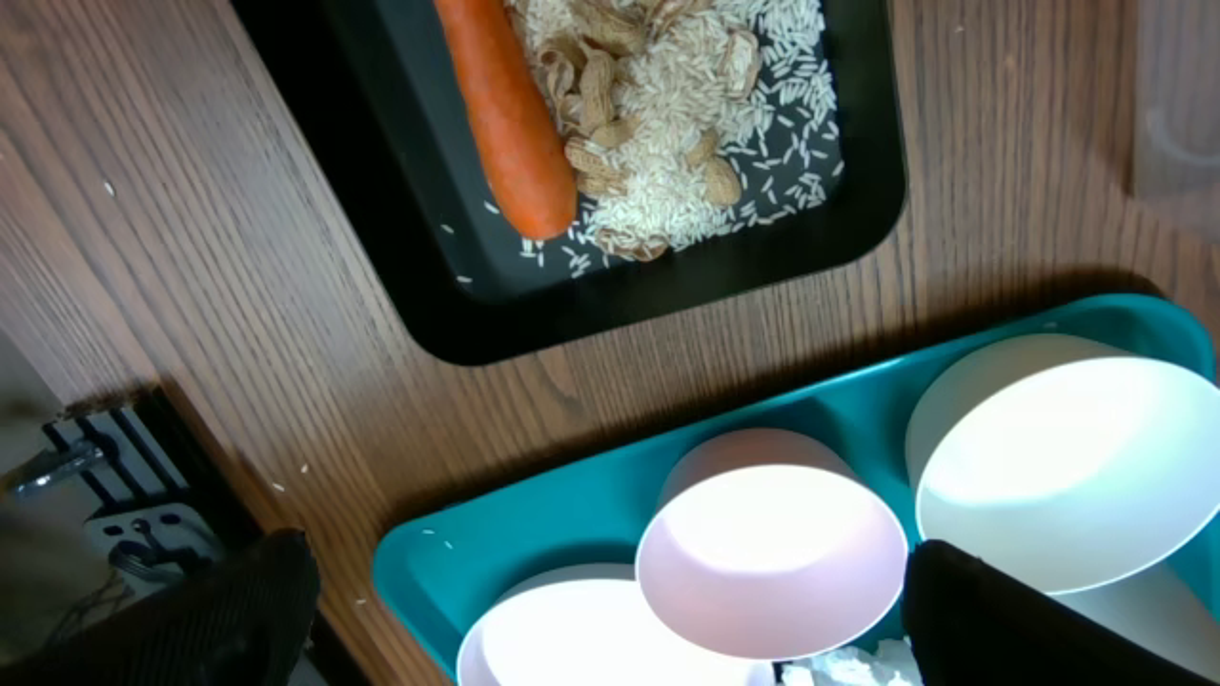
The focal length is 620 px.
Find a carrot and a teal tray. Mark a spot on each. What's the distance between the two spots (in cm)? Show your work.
Carrot: at (530, 180), depth ~ 22.1 cm
Teal tray: at (565, 517), depth ~ 32.9 cm
Difference in the image plane ~ 15.1 cm
Depth difference = 32.9 - 22.1 = 10.8 cm
Straight-line distance = sqrt(difference in the image plane**2 + depth difference**2) = sqrt(15.1**2 + 10.8**2) = 18.6 cm
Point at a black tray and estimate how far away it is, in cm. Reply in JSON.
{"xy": [353, 50], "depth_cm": 22.7}
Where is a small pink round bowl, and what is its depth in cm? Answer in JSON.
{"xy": [772, 545], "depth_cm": 32.3}
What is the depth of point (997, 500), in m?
0.298
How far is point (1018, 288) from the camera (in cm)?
25.9
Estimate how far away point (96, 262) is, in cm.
27.7
